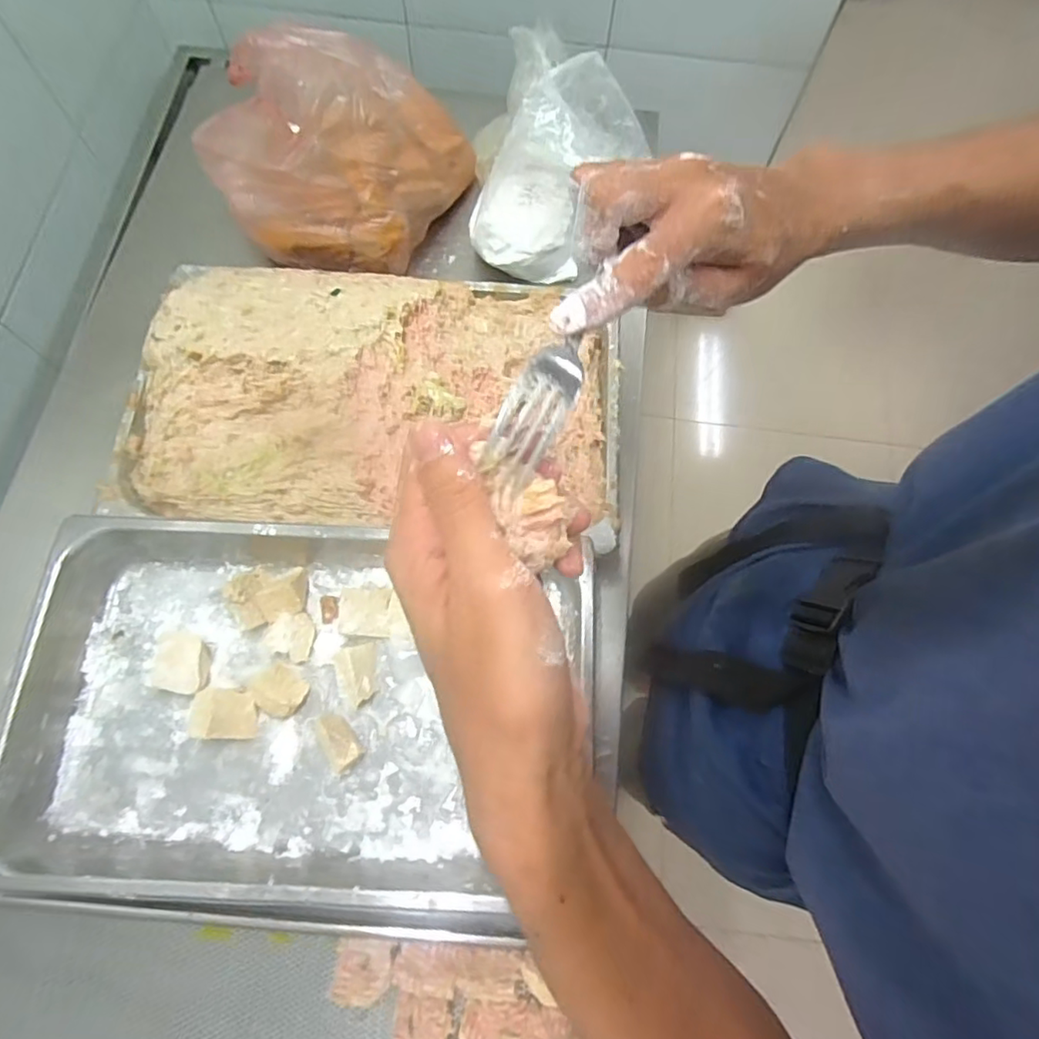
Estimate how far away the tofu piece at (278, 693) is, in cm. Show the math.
Edge pixels: (256, 706), (302, 674)
True size ≈ 5.5 cm
Size in the image = sqrt((302 - 256)^2 + (706 - 674)^2) = 56 px
Focal length ≈ 600 px
Depth = focal length * true size / size in the image = 600 * 5.5 / 56 = 58.9 cm
